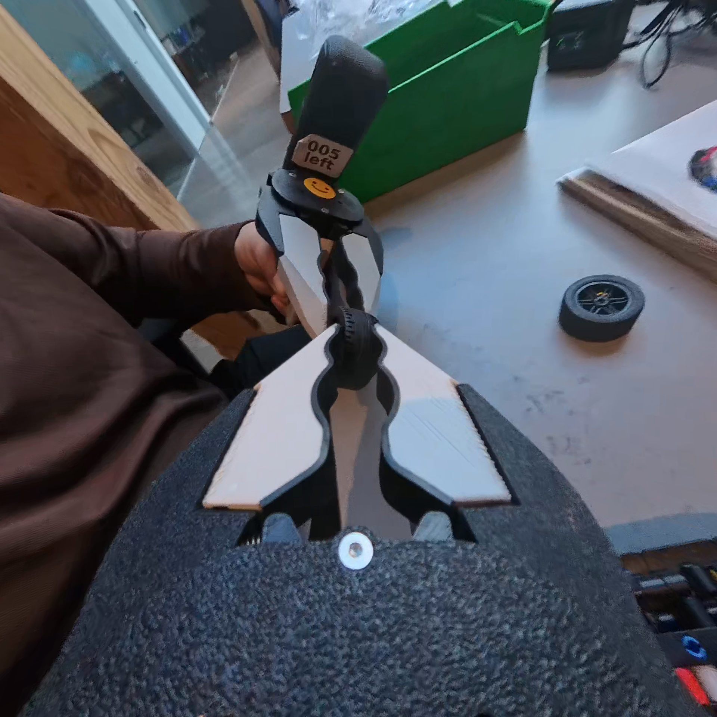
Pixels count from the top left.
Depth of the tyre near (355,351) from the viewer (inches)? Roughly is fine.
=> 6 inches
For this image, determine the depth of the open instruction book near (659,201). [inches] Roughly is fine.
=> 8 inches
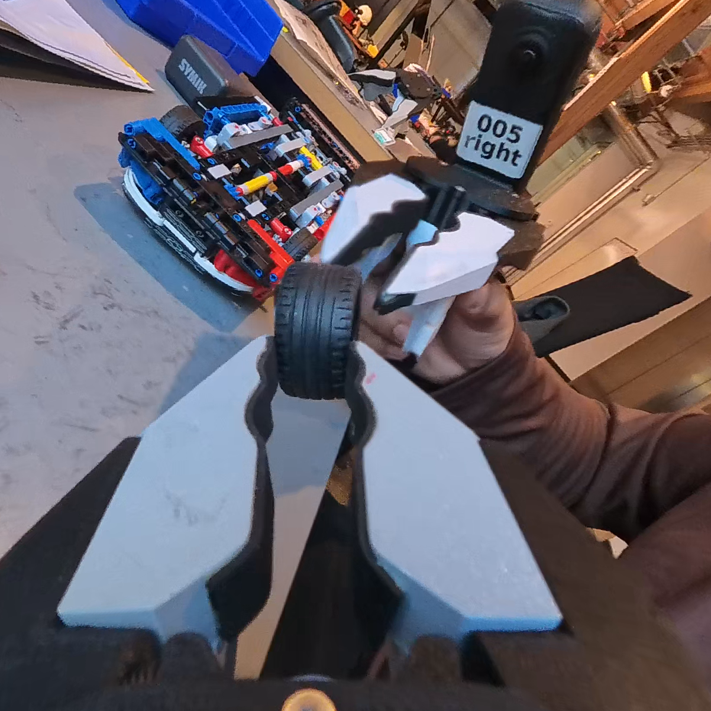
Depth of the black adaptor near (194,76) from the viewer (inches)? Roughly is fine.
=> 19 inches
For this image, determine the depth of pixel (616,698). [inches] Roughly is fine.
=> 2 inches
